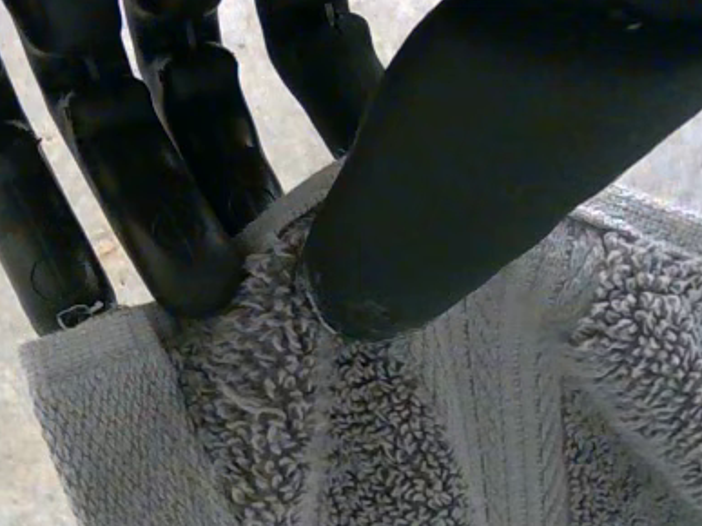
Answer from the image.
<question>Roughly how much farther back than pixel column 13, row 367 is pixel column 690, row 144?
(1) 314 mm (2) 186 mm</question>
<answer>2</answer>
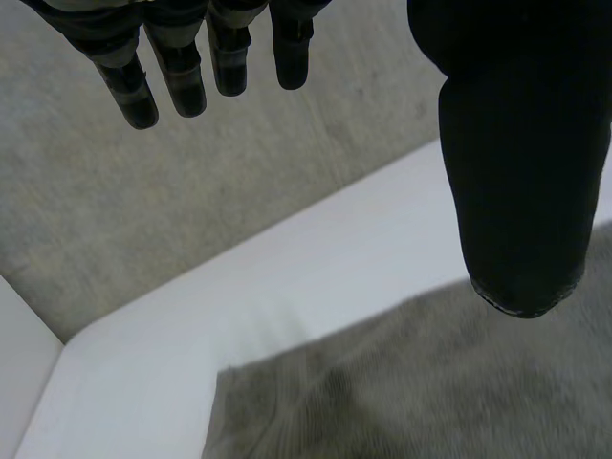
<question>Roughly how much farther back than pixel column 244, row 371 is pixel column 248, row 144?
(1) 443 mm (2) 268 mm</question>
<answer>2</answer>
